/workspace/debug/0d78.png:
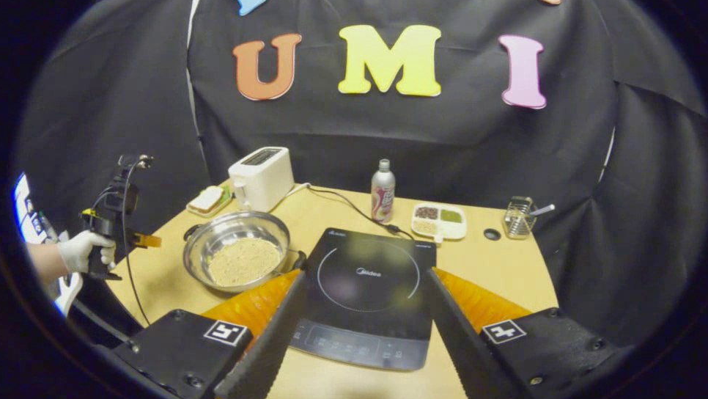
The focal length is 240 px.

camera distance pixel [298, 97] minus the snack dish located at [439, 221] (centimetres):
15.2
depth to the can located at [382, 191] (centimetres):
61.7
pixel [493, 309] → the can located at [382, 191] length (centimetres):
54.0
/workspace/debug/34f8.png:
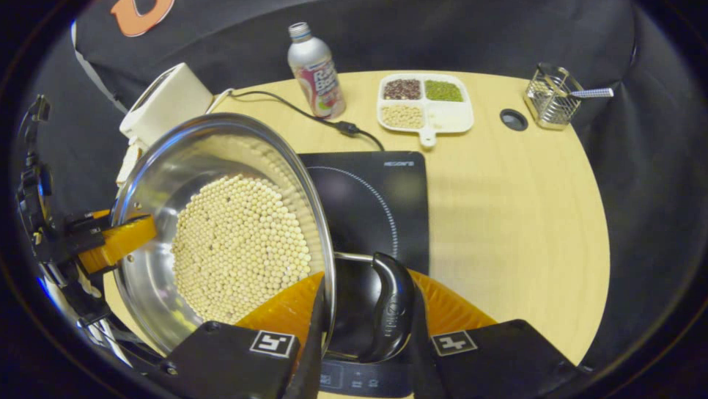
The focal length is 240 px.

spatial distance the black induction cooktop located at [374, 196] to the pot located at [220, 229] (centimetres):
16.5
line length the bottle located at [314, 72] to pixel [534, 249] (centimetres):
40.3
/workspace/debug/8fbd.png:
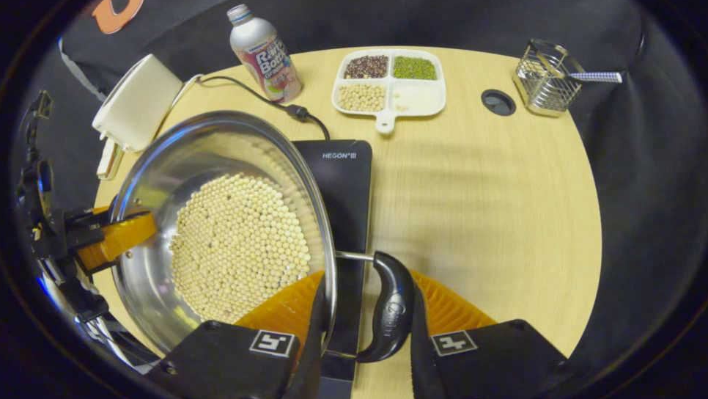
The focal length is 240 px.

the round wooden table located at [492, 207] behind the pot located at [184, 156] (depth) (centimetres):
3.5
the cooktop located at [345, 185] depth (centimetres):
21.4
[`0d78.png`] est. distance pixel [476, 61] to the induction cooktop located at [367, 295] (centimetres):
81.4
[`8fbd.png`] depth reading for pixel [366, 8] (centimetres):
32.6
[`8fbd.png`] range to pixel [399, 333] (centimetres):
10.3
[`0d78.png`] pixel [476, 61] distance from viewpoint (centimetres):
57.5
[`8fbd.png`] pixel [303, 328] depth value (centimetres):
8.2
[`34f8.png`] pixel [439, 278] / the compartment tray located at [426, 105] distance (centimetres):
29.2
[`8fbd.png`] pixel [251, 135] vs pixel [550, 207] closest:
pixel [251, 135]
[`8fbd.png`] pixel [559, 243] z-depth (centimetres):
19.7
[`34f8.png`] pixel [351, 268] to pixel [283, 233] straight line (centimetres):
6.8
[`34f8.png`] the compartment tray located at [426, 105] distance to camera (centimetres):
34.4
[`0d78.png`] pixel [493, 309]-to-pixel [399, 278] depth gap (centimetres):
34.7
